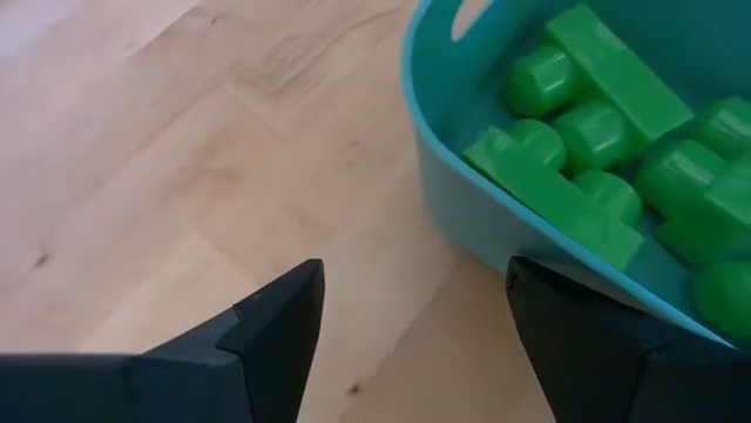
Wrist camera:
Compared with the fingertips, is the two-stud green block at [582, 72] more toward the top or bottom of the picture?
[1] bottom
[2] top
[2]
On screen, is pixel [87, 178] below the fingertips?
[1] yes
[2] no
[2]
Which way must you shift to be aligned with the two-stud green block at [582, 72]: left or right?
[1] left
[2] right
[2]
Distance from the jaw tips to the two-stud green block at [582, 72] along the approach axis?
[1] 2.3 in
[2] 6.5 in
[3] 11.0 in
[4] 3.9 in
[1]
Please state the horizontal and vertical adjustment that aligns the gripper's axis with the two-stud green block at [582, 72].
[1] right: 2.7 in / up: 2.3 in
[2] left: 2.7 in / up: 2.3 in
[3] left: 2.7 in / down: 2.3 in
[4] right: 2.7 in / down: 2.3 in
[1]
